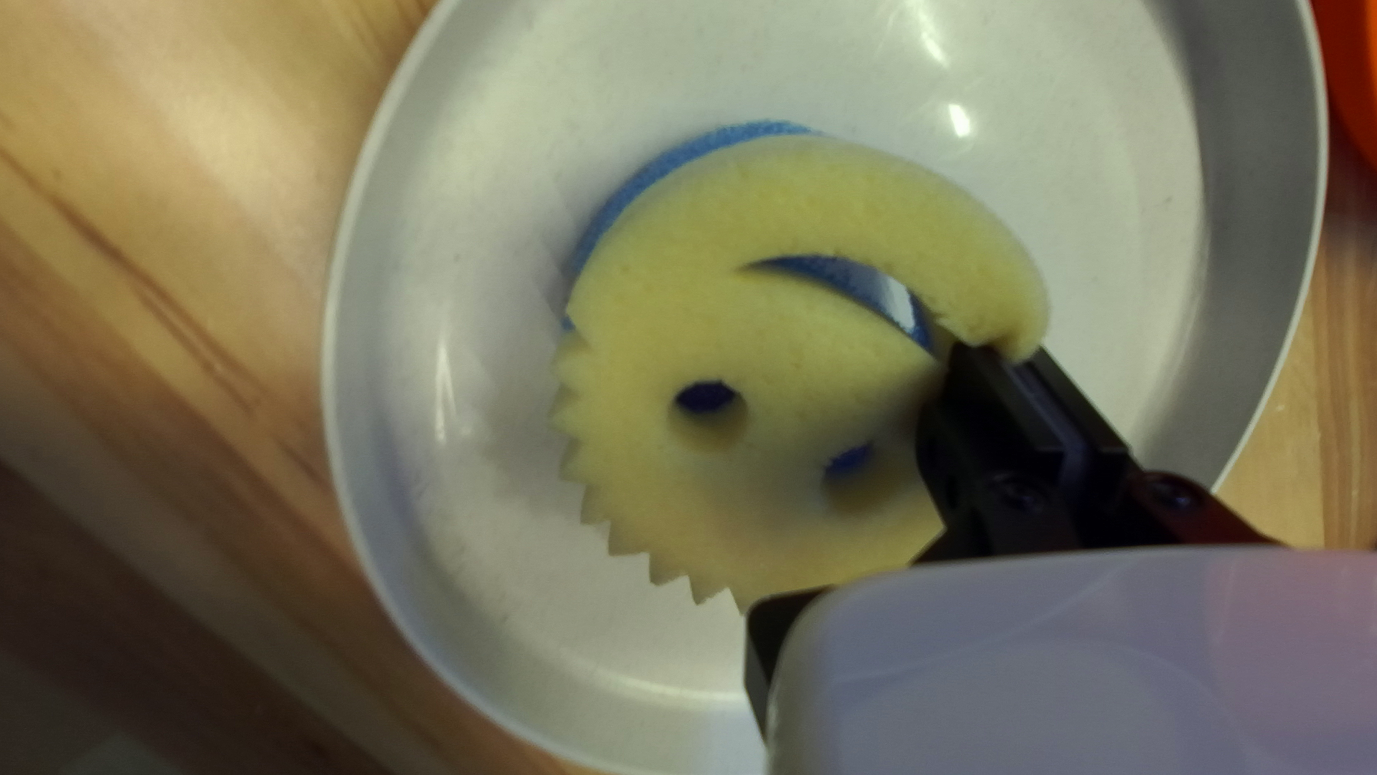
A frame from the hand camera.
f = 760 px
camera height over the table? roughly 17.1 cm
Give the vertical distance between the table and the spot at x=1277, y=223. roughly 1.8 cm
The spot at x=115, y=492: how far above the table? roughly 0.0 cm
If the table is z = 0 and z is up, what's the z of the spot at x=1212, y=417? roughly 1.6 cm
